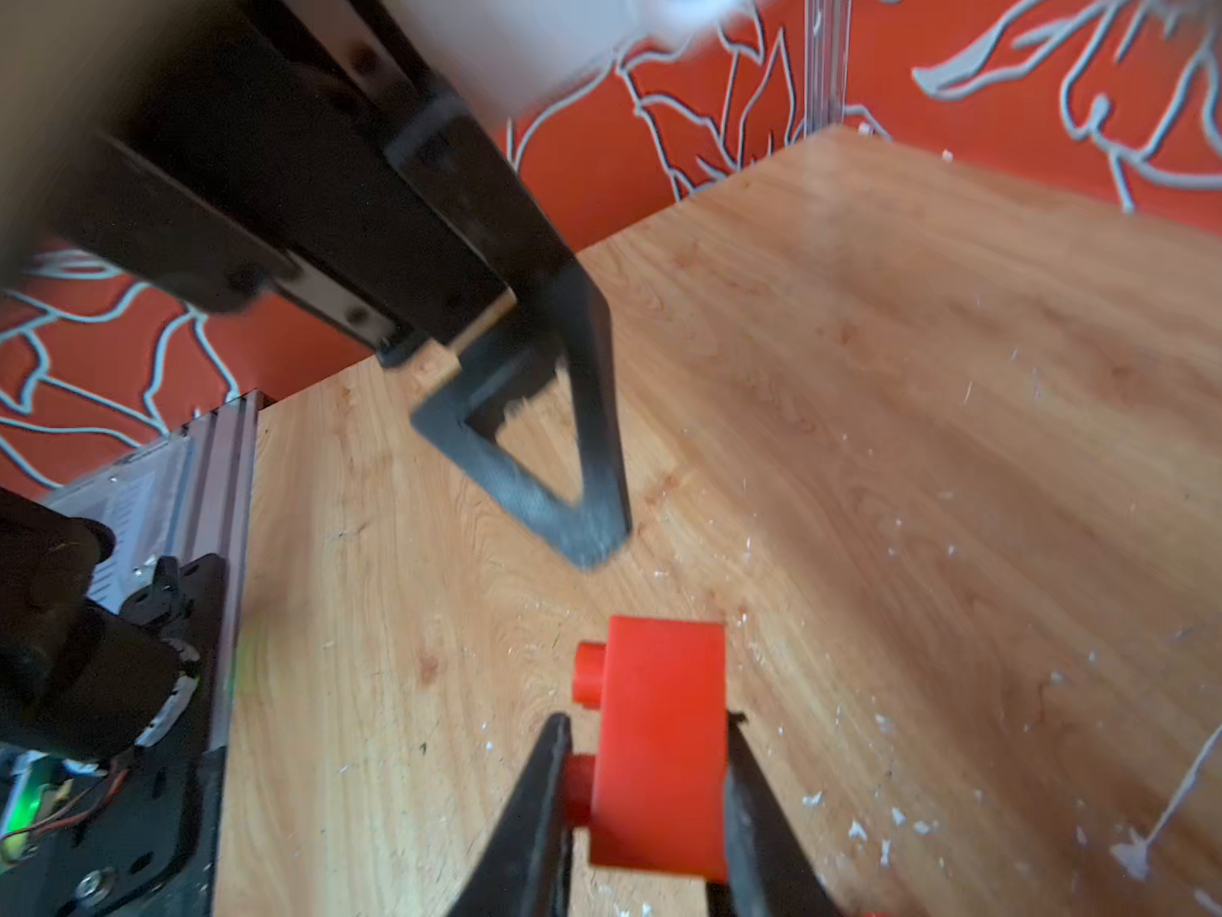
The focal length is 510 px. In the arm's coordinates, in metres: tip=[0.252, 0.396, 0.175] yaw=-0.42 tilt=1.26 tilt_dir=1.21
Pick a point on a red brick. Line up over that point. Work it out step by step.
Red brick: pixel (661, 746)
Spot straight below the gripper: (644, 739)
Offset right in the picture ≈ 0.006 m
Offset up in the picture ≈ -0.006 m
Picture right, in the arm's axes = (cos(yaw), sin(yaw)) = (cos(-0.42), sin(-0.42)) = (0.913, -0.408)
Picture up, in the arm's axes = (-sin(yaw), cos(yaw)) = (0.408, 0.913)
Move = offset right * picture right + offset up * picture up = 0.006 * (0.913, -0.408) + (-0.006) * (0.408, 0.913) = (0.003, -0.008) m
Target = tip + move = (0.252, 0.396) + (0.003, -0.008) = (0.255, 0.388) m
Length of the move = sqrt(0.003^2 + (-0.008)^2) = 0.009 m
Lined up before moving (within 0.02 m)? 0.009 < 0.02, so yes
